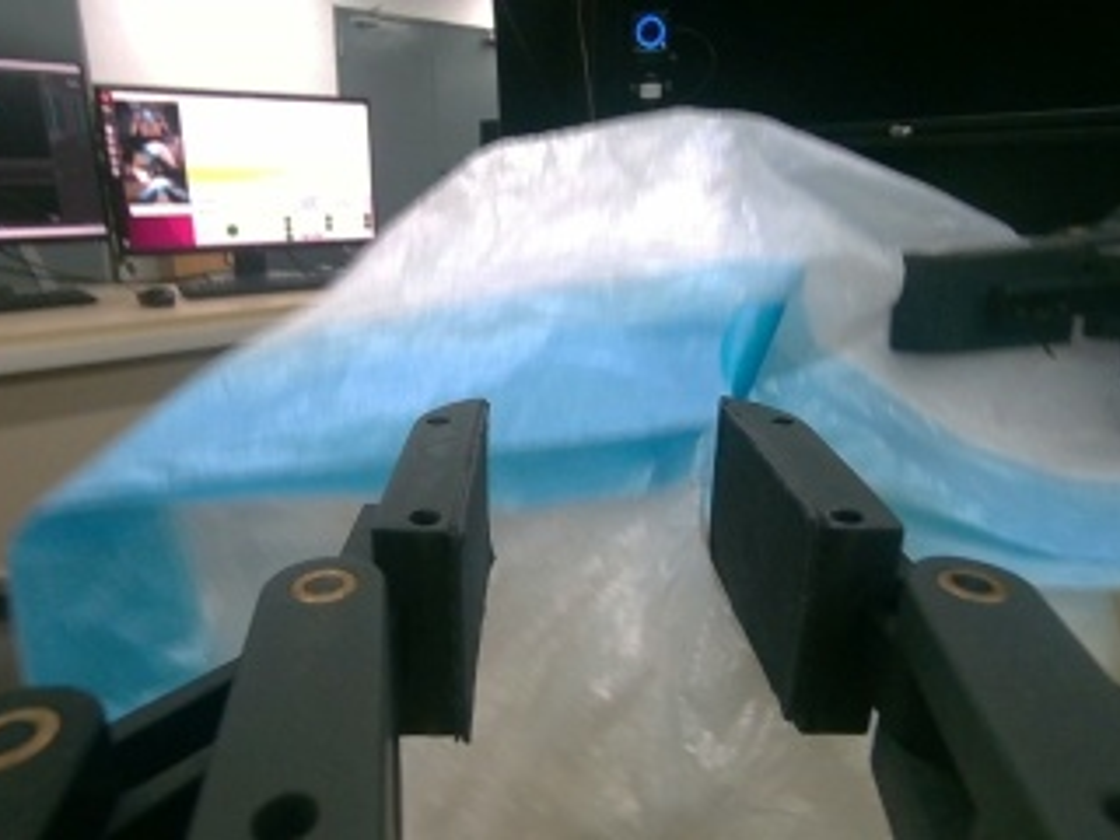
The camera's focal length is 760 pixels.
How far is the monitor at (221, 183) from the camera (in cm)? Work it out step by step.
Actual span ≈ 56.8 cm
Endpoints: (105, 178), (367, 191)
Apparent span = √((367 - 105)² + (191 - 178)²) = 262 px
Depth = focal length · actual span / apparent span = 760 · 56.8 / 262 = 164.8 cm
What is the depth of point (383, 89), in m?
4.455
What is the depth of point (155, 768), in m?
0.064
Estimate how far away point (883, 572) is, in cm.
7.4
